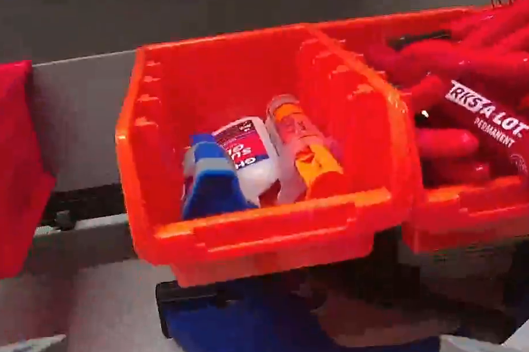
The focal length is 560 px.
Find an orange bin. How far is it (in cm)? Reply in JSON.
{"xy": [198, 85], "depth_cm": 33.4}
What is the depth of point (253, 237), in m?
0.207
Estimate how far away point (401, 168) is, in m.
0.202
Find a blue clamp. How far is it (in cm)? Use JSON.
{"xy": [254, 335], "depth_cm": 29.2}
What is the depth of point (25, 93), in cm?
31.0
